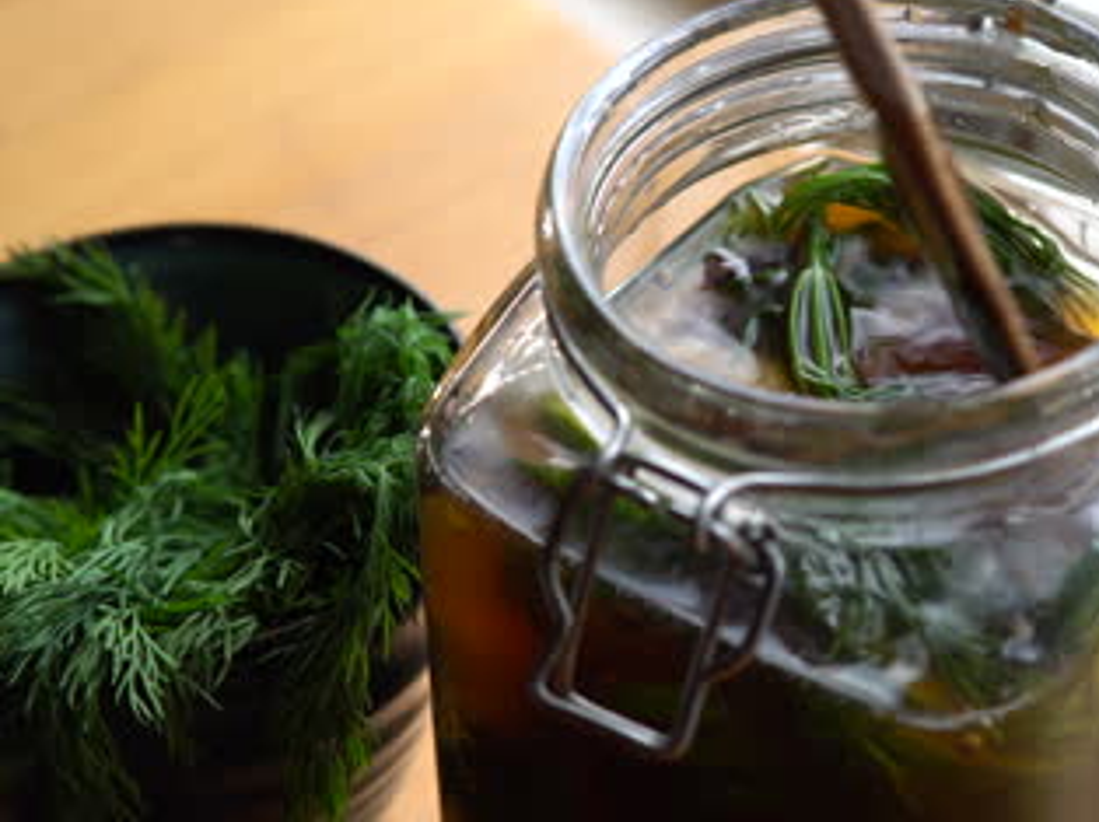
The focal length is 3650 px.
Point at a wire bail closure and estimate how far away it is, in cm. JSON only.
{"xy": [708, 540], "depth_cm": 54.2}
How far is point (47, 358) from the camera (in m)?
0.765
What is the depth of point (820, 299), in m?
0.602
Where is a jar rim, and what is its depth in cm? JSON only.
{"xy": [978, 407], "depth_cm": 54.0}
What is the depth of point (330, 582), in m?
0.657
